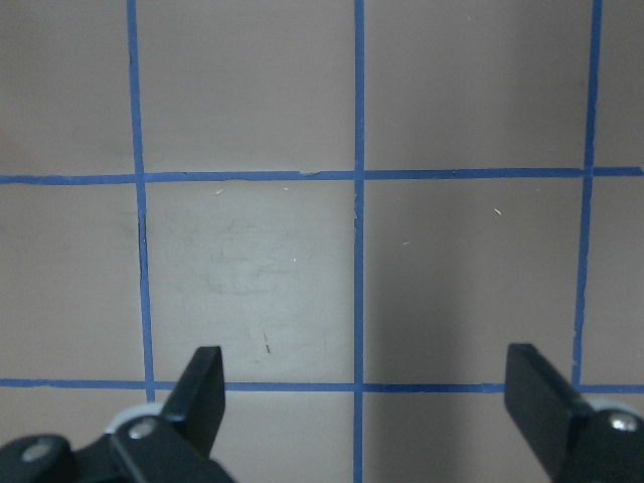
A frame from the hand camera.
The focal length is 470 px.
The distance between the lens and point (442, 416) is 509 millimetres.
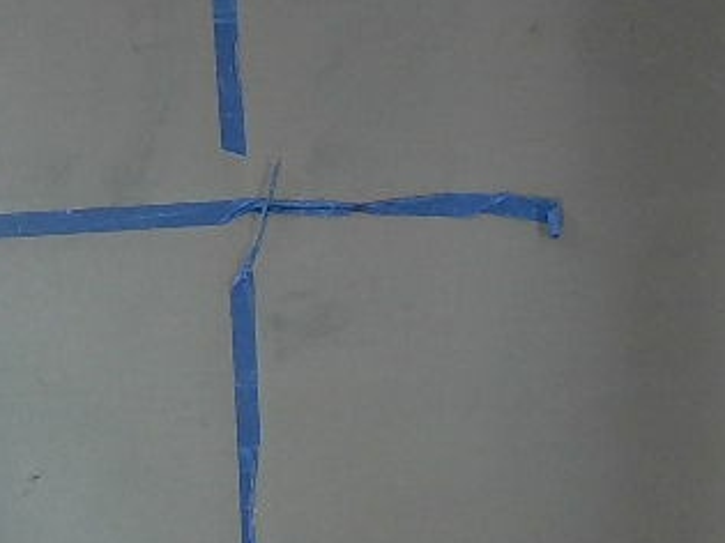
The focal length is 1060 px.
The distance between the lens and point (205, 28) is 427 millimetres.
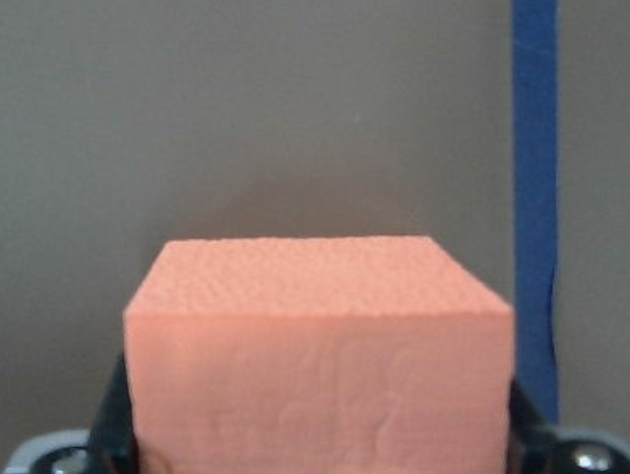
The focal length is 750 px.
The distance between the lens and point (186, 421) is 121 millimetres.
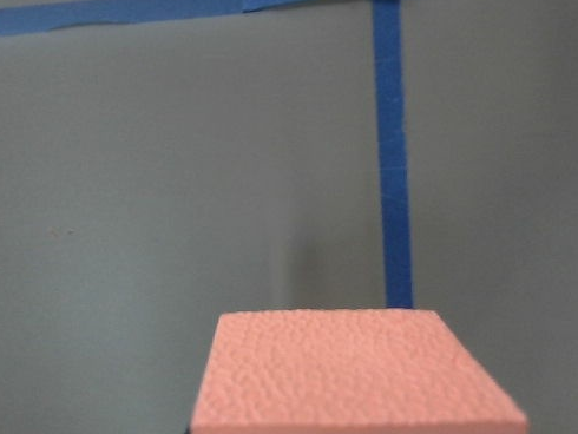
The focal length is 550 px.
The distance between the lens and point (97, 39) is 195 millimetres.
